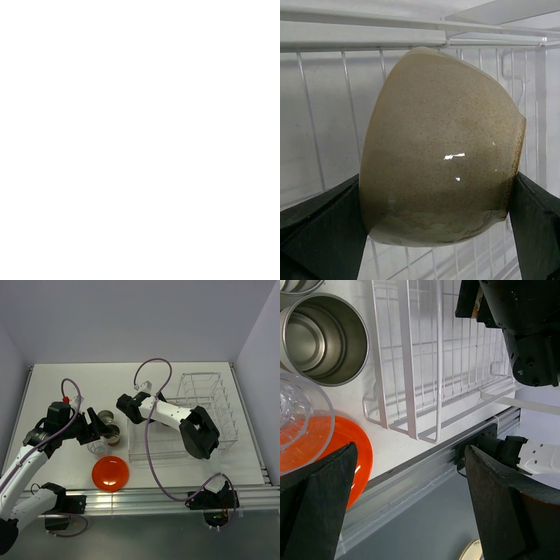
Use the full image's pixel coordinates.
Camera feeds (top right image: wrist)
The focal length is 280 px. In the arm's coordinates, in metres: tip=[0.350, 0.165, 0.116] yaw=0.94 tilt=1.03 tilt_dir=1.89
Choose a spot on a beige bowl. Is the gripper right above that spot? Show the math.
Beige bowl: pixel (438, 158)
Spot straight below the gripper: (440, 177)
Error right in the picture ≈ -0.023 m
Error up in the picture ≈ 0.015 m
Picture right, in the arm's axes = (cos(yaw), sin(yaw)) = (cos(0.94), sin(0.94)) = (0.590, 0.808)
Picture up, in the arm's axes = (-sin(yaw), cos(yaw)) = (-0.808, 0.590)
Move = error right × picture right + error up × picture up = -0.023 × (0.590, 0.808) + 0.015 × (-0.808, 0.590) = (-0.026, -0.010) m
Target = tip + move = (0.350, 0.165) + (-0.026, -0.010) = (0.324, 0.155) m
Length of the move = √((-0.026)² + (-0.010)²) = 0.028 m
Lined up (within 0.02 m)? 0.028 ≥ 0.02, so no
